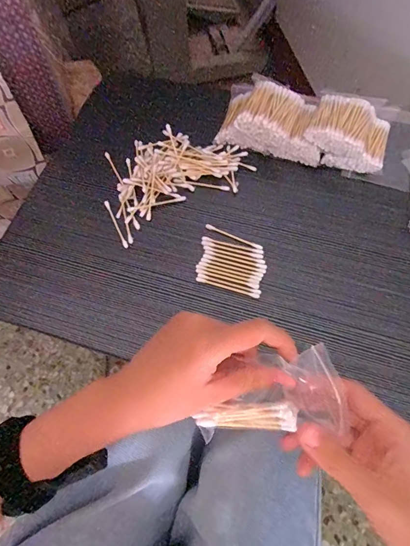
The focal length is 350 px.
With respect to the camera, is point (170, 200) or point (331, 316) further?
point (170, 200)

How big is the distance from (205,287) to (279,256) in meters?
0.09

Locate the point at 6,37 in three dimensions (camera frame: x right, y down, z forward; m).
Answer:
(-0.250, -0.297, 0.437)

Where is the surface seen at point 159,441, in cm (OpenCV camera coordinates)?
(-4.7, 17.2, 36.1)

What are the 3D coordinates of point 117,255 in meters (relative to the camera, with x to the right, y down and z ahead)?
(-0.101, -0.020, 0.404)

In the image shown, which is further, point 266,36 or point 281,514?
point 266,36

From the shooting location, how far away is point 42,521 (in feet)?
1.14

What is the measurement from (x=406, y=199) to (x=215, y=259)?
233 millimetres

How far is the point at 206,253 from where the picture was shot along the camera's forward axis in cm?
39.5

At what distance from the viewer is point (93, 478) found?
35.0 centimetres

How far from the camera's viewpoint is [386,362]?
1.161ft

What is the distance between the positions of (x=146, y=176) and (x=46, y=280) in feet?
0.56

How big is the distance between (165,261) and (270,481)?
0.25 meters

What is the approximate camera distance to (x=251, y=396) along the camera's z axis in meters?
0.25

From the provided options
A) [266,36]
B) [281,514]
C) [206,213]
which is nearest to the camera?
[281,514]

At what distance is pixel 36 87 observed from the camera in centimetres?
50.5

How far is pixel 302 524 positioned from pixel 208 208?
34.4cm

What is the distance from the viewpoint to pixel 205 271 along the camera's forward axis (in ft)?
1.27

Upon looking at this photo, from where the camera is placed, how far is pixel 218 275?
38.6cm

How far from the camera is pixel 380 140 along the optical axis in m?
0.42

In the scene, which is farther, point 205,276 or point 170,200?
point 170,200

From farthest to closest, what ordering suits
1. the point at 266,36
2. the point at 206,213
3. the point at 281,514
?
the point at 266,36 > the point at 206,213 > the point at 281,514

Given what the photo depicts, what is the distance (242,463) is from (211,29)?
1.62 metres
